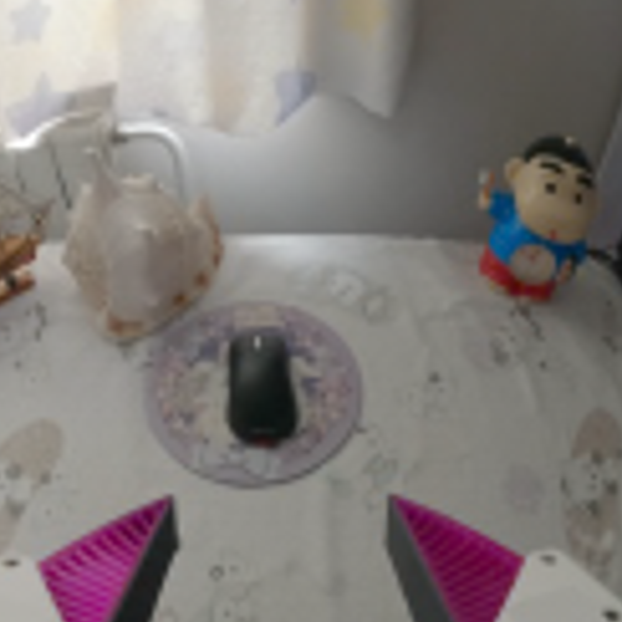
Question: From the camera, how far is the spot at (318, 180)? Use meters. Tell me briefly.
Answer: It's about 0.847 meters away.

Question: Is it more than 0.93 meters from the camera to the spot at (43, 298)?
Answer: Nope

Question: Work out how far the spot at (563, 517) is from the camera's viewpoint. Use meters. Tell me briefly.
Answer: Approximately 0.375 meters.

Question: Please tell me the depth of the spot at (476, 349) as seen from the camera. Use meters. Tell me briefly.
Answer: Maybe 0.512 meters.

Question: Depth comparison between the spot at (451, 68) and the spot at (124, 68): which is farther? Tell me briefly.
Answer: The spot at (451, 68) lies farther out.

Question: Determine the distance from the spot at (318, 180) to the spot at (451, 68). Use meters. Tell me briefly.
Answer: approx 0.338 meters

